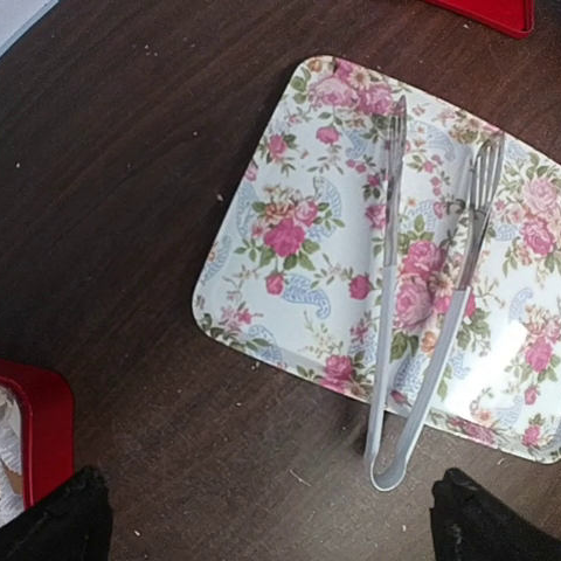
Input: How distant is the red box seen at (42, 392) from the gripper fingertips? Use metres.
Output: Around 0.195m to the red box seen at (42, 392).
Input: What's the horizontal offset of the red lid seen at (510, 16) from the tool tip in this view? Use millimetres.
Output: 222mm right, approximately.
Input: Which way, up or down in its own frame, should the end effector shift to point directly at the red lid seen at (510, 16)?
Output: It's up in the gripper's frame.
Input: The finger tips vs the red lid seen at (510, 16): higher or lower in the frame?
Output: In the frame, the finger tips appear lower than the red lid seen at (510, 16).
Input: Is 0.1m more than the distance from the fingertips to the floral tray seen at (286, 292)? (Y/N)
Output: N.
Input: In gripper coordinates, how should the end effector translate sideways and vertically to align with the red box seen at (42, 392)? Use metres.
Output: It's 0.147m left and 0.063m down.
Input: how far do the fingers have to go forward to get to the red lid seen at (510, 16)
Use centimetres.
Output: 27.9cm from the fingertips.
